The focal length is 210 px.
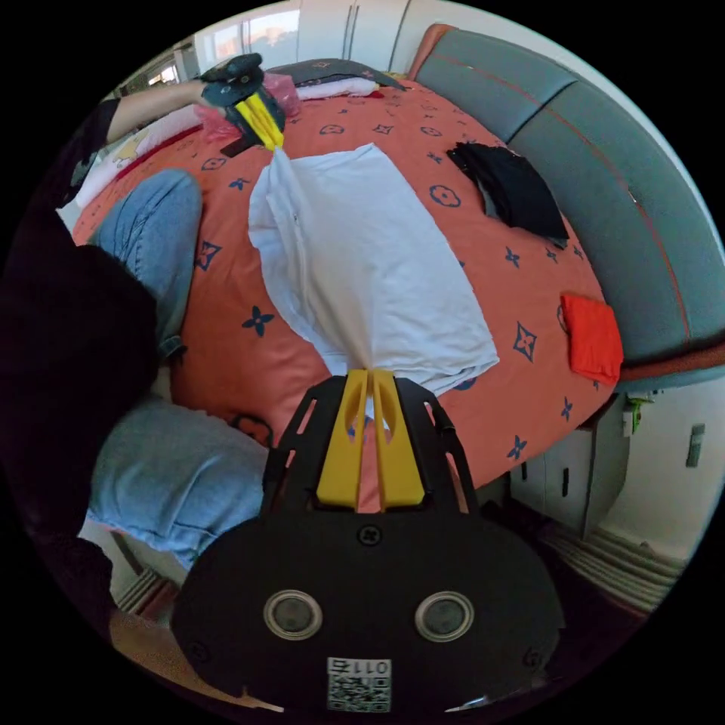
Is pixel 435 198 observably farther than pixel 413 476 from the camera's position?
Yes

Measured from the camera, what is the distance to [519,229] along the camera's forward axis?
1.306ft

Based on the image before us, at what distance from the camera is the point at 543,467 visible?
0.687 m

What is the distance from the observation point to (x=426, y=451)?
7.1 cm

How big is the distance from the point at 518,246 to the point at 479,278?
0.198 meters

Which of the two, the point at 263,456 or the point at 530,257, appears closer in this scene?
the point at 263,456

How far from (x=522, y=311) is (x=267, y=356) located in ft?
1.630

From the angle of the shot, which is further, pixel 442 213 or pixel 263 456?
pixel 442 213

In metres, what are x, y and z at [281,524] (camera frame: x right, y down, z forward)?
(-0.022, 0.041, 0.045)

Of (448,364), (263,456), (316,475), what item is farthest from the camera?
(448,364)

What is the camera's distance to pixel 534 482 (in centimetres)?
74.6

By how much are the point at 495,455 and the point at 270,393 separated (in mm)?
404

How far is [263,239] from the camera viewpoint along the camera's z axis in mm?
312

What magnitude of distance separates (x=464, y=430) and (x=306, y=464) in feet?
1.072

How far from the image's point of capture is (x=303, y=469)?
6.5 centimetres

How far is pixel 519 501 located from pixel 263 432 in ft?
4.433

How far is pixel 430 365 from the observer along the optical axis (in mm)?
313

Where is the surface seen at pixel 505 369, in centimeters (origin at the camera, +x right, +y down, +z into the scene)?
(26.6, 0.0, 34.7)

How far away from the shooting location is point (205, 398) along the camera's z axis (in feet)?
0.981

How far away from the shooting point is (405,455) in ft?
0.233

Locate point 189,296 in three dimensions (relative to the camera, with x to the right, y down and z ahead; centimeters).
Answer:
(-33.1, -13.9, 31.1)

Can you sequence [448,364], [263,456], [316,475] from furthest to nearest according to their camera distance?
[448,364] > [263,456] > [316,475]

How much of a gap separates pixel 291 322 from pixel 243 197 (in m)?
0.334
